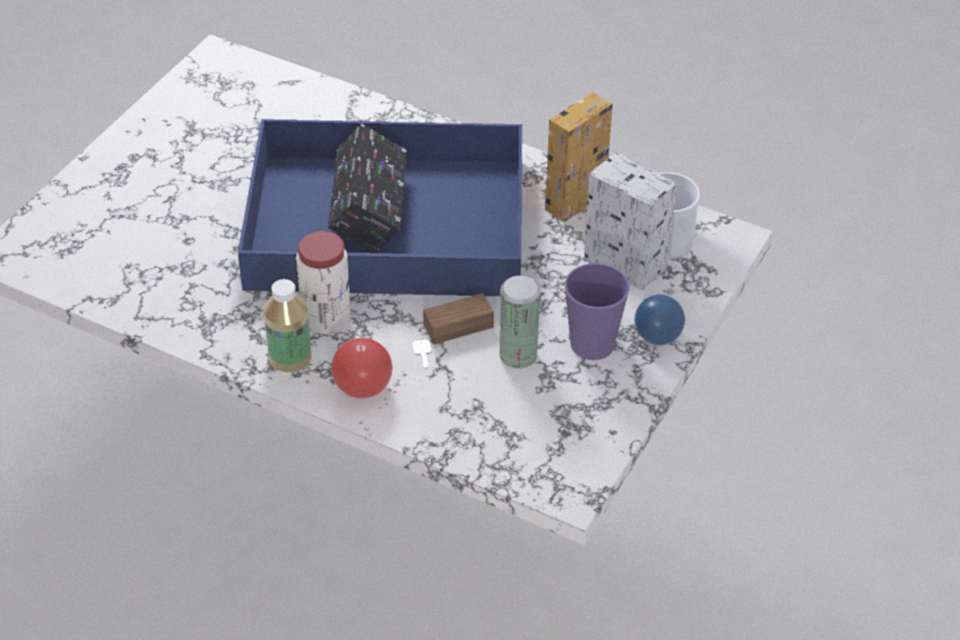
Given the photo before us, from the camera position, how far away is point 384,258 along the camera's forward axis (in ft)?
8.105

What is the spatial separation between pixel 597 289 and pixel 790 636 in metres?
0.898

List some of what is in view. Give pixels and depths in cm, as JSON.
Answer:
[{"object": "key", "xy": [422, 350], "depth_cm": 243.8}, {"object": "cup", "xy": [595, 308], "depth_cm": 234.1}]

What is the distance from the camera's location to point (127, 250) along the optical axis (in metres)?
2.580

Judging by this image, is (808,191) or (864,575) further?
(808,191)

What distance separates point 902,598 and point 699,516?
0.383 meters

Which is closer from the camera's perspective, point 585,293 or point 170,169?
point 585,293

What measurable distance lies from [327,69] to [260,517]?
52.24 inches

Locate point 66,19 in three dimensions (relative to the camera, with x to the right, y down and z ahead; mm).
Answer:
(-999, -726, 4235)

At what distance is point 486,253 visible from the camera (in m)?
2.578

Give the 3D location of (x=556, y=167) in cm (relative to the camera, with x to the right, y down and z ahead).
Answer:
(11.2, -22.4, 257.2)

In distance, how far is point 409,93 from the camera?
4044 millimetres

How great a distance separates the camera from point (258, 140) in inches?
104.06

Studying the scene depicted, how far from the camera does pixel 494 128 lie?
2.676 metres

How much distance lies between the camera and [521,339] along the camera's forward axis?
2.373 m

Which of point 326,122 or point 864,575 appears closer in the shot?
point 326,122

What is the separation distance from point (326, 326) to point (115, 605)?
870 millimetres

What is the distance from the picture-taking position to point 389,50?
4159 millimetres
